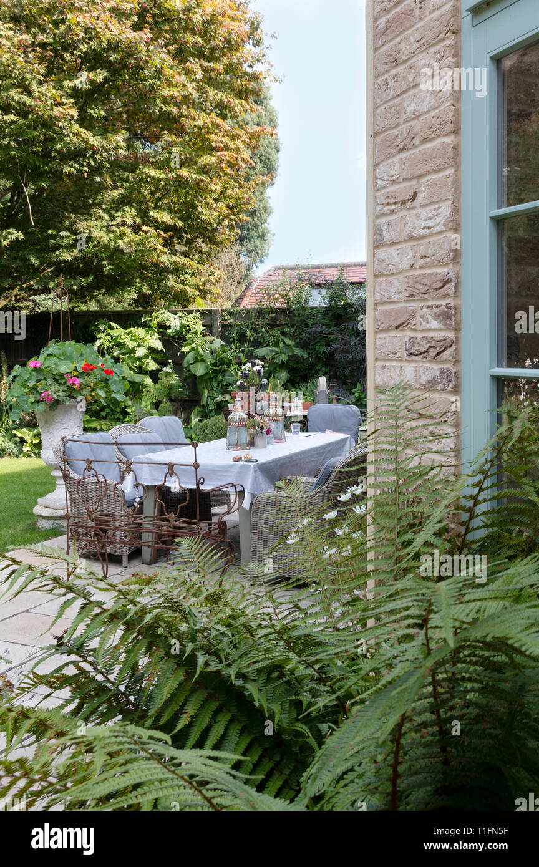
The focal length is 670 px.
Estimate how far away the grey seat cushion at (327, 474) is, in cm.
408.6
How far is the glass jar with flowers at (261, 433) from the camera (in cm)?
521.1
